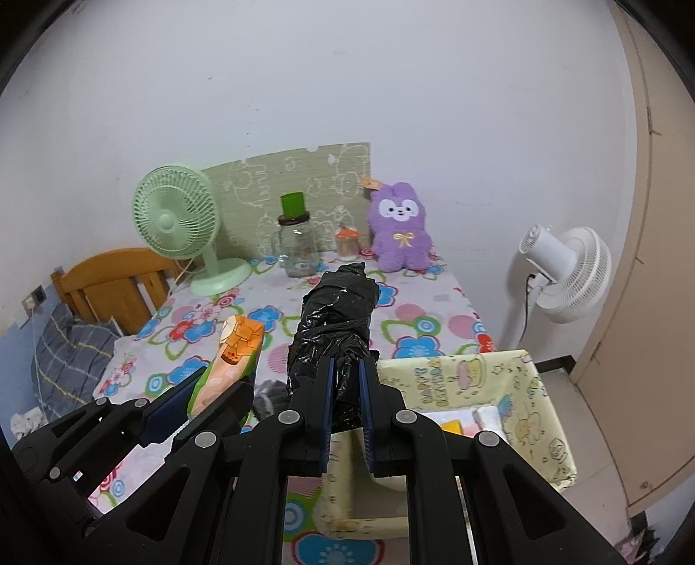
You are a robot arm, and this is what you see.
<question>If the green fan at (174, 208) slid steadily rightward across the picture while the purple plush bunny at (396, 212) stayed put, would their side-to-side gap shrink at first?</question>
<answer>Yes</answer>
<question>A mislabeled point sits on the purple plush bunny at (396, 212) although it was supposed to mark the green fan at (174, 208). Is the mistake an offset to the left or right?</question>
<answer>Right</answer>
